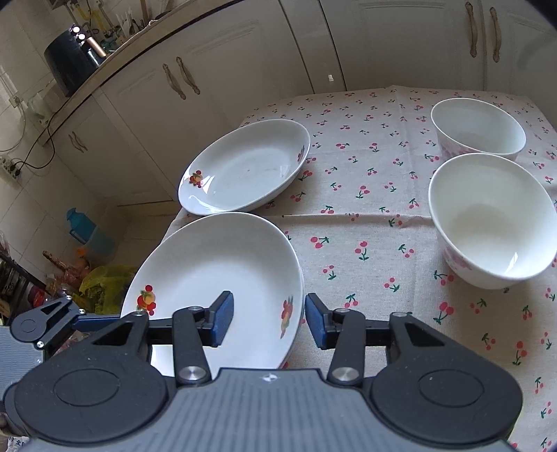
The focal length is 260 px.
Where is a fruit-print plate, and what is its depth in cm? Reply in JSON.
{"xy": [250, 165], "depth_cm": 34.6}
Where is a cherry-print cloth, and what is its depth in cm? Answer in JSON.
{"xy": [354, 218], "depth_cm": 23.0}
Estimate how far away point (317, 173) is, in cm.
29.4
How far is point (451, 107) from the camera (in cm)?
21.0
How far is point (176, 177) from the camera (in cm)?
109.2
